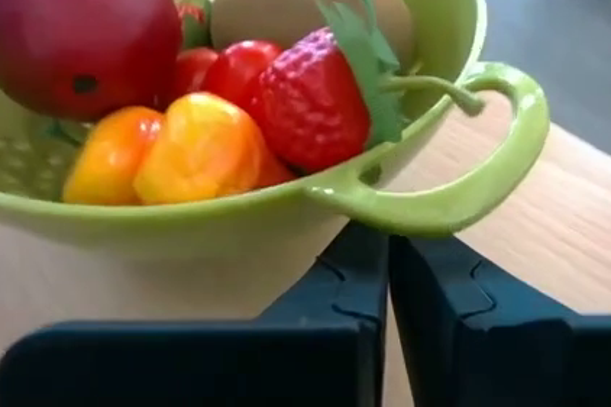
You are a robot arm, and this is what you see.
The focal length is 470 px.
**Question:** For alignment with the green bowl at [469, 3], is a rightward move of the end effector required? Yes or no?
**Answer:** Yes.

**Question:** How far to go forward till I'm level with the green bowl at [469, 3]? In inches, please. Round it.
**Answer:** Roughly 2 inches ahead of the tips.

